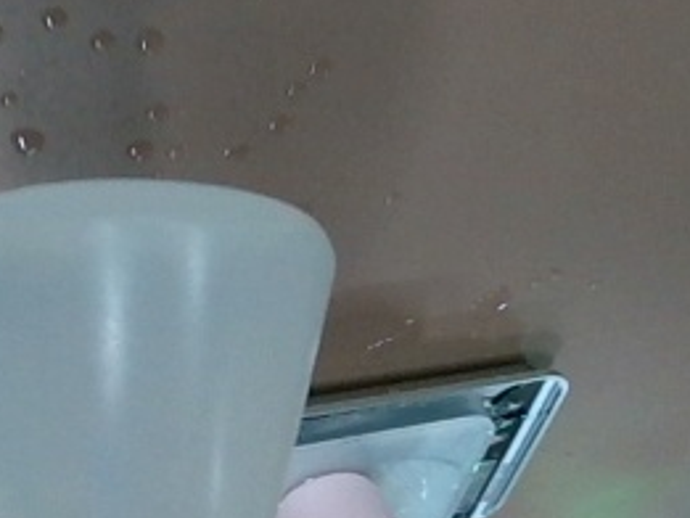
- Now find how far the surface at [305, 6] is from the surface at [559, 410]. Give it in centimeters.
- 36.9cm.
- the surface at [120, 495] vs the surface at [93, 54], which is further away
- The surface at [93, 54].
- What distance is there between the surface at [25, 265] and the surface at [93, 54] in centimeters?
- 23.2cm.
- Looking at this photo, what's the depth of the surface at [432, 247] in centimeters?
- 49.2cm.
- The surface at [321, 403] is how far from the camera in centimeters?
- 52.8cm.
